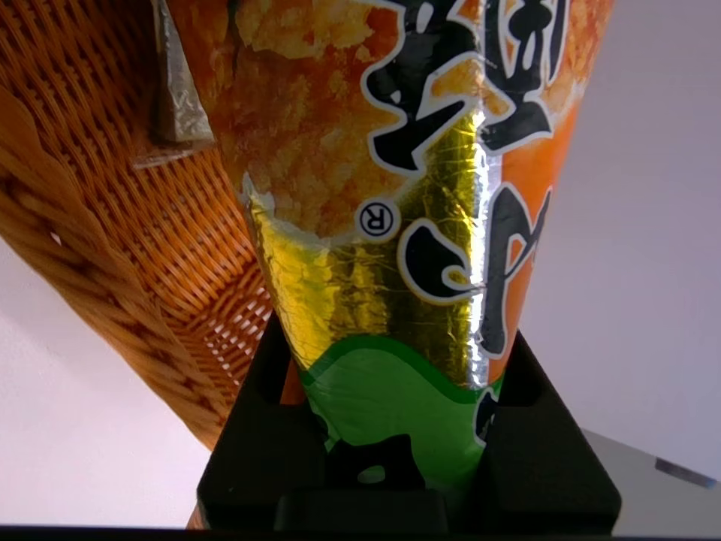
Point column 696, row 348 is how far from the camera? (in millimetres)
Maybe 311 millimetres.
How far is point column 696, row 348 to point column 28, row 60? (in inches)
14.8 inches
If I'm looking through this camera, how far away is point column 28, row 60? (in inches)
Close to 6.2 inches.
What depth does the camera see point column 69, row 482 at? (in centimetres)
Approximately 22.4 centimetres.
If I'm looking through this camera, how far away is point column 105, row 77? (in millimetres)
179 millimetres from the camera.
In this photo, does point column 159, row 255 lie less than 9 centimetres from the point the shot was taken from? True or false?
false
